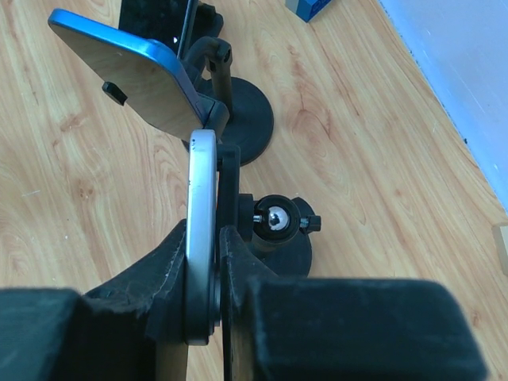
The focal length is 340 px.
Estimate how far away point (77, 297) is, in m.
0.039
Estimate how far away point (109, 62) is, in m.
0.172
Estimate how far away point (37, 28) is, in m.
0.451
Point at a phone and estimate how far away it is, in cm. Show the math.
Location: (158, 20)
Opposite edges: (120, 14), (191, 29)
Apparent span = √((191 - 120)² + (29 - 14)²) = 73 px
True span ≈ 7.6 cm
Distance = focal length · true span / apparent span = 340 · 7.6 / 73 = 35.4 cm
